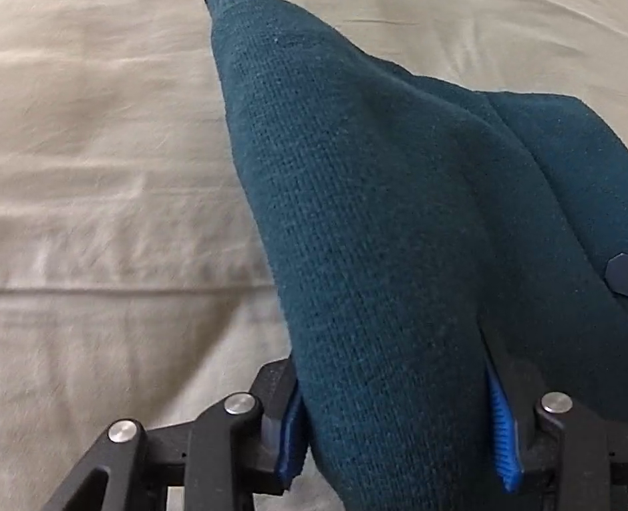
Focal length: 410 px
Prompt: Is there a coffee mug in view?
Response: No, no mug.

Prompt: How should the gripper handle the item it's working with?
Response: Pinch the fabric gently between the pads and lift slowly so it doesn't slip or snag.

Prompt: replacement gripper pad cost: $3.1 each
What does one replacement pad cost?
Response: $3.1

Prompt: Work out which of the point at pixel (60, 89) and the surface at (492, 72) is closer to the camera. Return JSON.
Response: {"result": "point at pixel (60, 89)"}

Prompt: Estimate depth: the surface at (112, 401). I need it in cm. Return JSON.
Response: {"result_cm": 15.4}

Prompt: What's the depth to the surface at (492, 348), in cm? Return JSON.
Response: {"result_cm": 9.6}

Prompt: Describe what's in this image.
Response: A black gripper with blue pads is holding a folded piece of dark teal fabric over a wrinkled beige cloth surface.

